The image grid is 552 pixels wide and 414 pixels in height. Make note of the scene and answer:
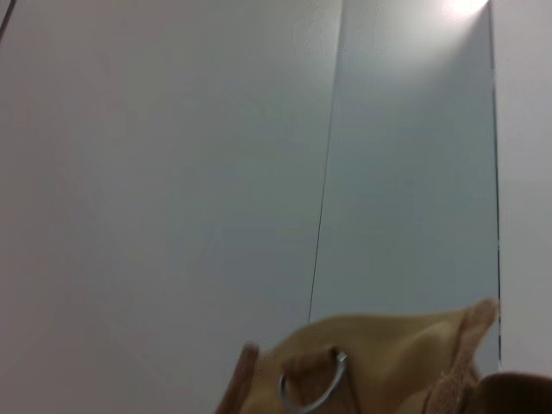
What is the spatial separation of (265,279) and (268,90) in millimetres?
230

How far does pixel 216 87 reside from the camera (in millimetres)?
607

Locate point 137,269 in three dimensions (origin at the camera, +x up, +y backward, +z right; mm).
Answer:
(-59, -511, -129)

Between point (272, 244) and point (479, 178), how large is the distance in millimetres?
343

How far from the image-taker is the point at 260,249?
587mm

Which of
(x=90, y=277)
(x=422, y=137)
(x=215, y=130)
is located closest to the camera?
(x=90, y=277)

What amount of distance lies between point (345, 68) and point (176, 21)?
0.232 metres

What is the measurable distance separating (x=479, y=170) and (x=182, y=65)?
0.442 m

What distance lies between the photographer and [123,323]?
1.614 feet

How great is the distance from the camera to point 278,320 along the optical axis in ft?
1.893

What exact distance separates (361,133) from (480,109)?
0.725 feet

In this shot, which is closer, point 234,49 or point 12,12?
point 12,12

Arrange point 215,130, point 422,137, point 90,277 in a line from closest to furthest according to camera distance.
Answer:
point 90,277
point 215,130
point 422,137

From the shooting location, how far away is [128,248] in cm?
51.2

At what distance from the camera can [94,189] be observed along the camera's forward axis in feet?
1.670

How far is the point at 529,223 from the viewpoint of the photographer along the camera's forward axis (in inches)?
27.24

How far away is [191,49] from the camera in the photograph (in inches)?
23.76

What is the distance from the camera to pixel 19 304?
0.449 metres

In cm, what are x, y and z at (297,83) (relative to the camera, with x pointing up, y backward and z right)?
(15.9, -66.4, 3.4)

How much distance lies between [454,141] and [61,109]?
0.519 metres

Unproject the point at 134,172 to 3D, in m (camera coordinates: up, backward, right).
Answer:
(0.037, -0.534, -0.138)

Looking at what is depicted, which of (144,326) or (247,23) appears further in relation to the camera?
(247,23)
